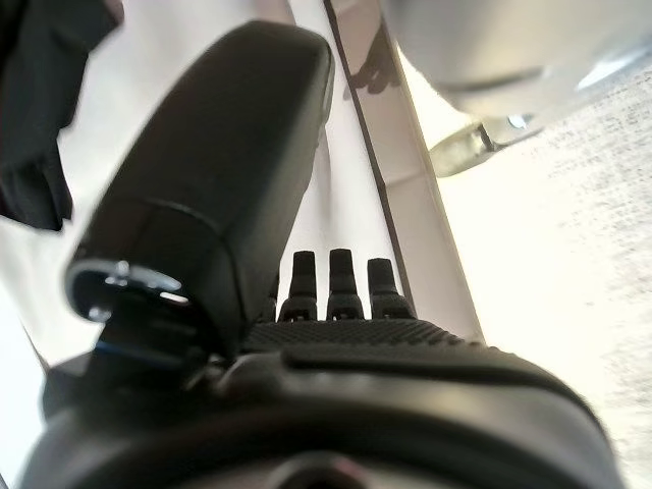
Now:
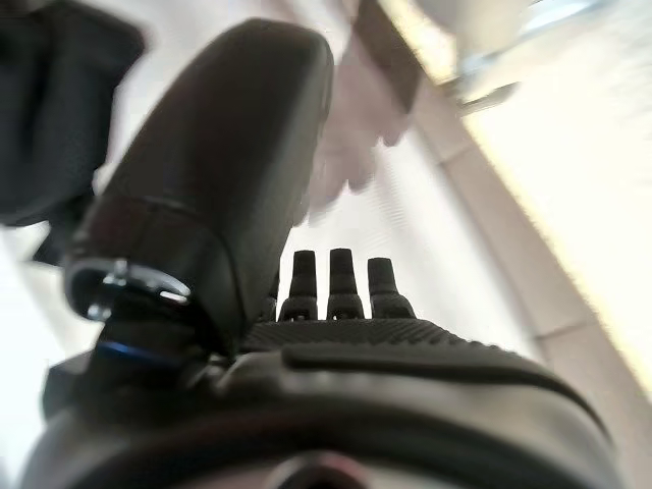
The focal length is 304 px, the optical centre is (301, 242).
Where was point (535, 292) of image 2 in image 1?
[440, 309]
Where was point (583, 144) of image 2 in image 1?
[518, 188]
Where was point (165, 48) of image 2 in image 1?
[129, 28]
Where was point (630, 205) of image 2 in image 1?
[541, 250]
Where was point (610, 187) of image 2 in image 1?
[530, 231]
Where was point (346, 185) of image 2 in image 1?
hidden
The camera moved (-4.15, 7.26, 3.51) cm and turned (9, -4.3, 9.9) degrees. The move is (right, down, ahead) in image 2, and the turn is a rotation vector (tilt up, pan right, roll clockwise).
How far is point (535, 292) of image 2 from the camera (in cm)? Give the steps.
Same point in image 1: (440, 309)
Lens distortion: small
Corrected for the turn = (440, 309) rotated by (-9, 4.3, -9.9) degrees = (490, 335)
Disparity in x = 490 - 535 = -45 px
Pixels from centre = 490 - 301 = 189 px
Depth = (focal length * move right - pixels from centre * move ahead) / disparity = (304 * (-4.15) - 189 * 3.51) / (-45) = (-1261.6 - 663.39) / (-45) = -1924.99 / (-45) = 42.8 cm
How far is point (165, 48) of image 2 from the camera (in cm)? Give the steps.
Same point in image 1: (129, 28)
Lens distortion: small
Corrected for the turn = (129, 28) rotated by (-9, 4.3, -9.9) degrees = (144, 125)
Disparity in y = 125 - 48 = 77 px
Pixels from centre = 125 - 242 = -117 px
Depth = (focal length * move down - pixels from centre * move ahead) / disparity = (304 * 7.26 - (-117) * 3.51) / 77 = (2207.04 - (-410.67)) / 77 = 2617.71 / 77 = 34.0 cm
